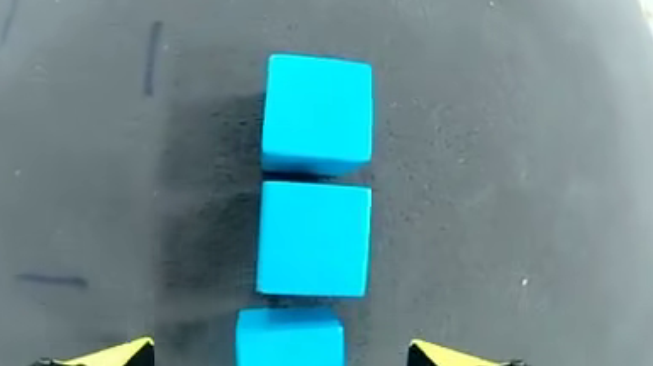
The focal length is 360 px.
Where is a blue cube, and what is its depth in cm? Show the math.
Pixel: (318, 114)
Edges: (265, 112), (372, 119)
Apparent size = √((372 − 265)² + (119 − 112)²) = 107 px
Real size ≈ 2.9 cm
Distance from the camera = focal length × real size ÷ apparent size = 360 × 2.9 ÷ 107 = 9.8 cm
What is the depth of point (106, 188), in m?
0.12
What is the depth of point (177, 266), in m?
0.12
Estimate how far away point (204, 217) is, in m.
0.12
